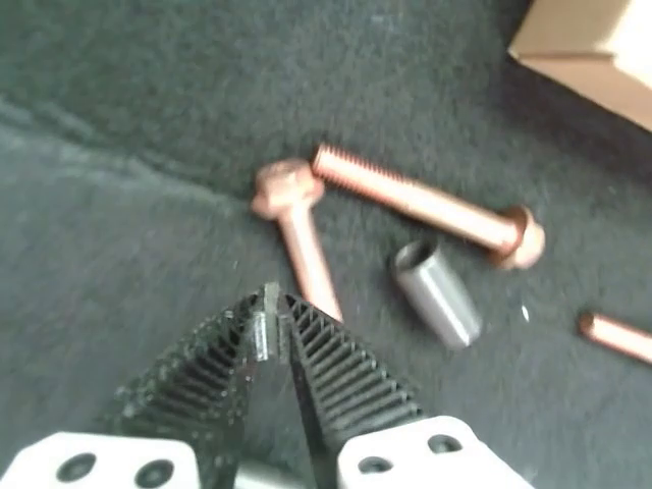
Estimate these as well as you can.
Give the depth of the loose sleeve located at column 438, row 293 relative to the camera. Answer in centimetres. No need to be exact. Return JSON.
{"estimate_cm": 13}
Give the depth of the surface at column 67, row 47 relative to the camera. Answer in centimetres. No need to be exact. Return JSON.
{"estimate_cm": 11}
Give the depth of the copper bolt located at column 297, row 229 relative to the camera. Answer in centimetres. No need to be exact. Return JSON.
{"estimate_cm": 12}
Give the depth of the surface at column 372, row 266 relative to the camera. Answer in centimetres. No need to be exact. Return JSON.
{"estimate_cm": 14}
Give the depth of the surface at column 319, row 172 relative to the camera. Answer in centimetres. No need to be exact. Return JSON.
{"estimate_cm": 12}
Give the depth of the surface at column 408, row 255 relative to the camera. Answer in centimetres. No need to be exact. Return JSON.
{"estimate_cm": 14}
